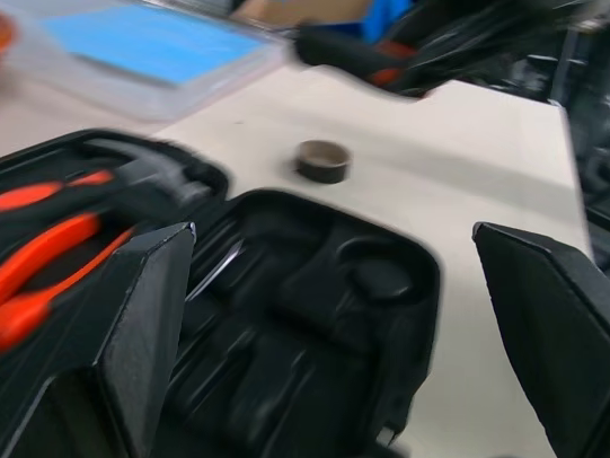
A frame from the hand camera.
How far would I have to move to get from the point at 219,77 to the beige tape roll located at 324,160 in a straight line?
about 0.209 m
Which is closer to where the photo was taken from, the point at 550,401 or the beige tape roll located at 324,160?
the point at 550,401
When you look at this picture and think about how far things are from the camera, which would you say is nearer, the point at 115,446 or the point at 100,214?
the point at 115,446
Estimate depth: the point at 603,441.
about 0.064 m
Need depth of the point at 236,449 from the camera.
about 0.171 m
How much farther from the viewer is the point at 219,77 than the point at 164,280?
about 0.443 m
